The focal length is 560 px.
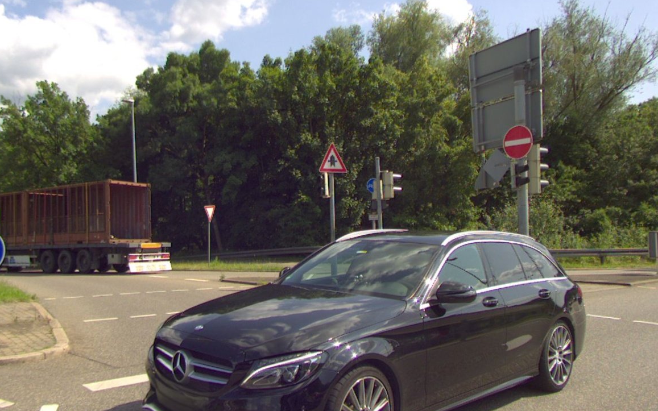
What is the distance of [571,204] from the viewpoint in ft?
134

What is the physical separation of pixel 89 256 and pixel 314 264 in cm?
2042

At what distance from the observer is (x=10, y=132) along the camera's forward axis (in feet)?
102

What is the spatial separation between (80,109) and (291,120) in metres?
12.6

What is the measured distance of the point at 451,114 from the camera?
3166 centimetres

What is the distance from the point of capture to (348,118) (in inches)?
1276

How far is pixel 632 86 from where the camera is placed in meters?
51.2

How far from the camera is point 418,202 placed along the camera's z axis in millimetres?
33909

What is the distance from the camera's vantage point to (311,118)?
3114cm

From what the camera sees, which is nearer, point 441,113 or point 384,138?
point 384,138

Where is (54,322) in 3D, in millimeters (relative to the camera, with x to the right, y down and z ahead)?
(-4096, 1675, 7896)

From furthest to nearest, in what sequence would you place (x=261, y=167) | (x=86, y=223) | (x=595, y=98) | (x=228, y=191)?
(x=595, y=98), (x=261, y=167), (x=228, y=191), (x=86, y=223)

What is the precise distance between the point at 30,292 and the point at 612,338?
41.4ft

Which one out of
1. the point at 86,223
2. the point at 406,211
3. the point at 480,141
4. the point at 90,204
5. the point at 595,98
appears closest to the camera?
the point at 480,141

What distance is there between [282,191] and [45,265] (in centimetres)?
1367

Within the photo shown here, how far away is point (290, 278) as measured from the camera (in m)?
5.10

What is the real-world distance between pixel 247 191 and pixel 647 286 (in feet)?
79.5

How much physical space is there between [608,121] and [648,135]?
19.0ft

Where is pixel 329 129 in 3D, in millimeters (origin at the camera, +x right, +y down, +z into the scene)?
(-97, -3903, 30698)

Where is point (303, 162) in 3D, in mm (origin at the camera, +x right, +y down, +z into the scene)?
(-1417, -2215, 30891)

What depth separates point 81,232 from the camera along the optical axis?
23.1m

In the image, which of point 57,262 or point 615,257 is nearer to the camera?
point 57,262

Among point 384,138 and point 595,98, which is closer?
point 384,138
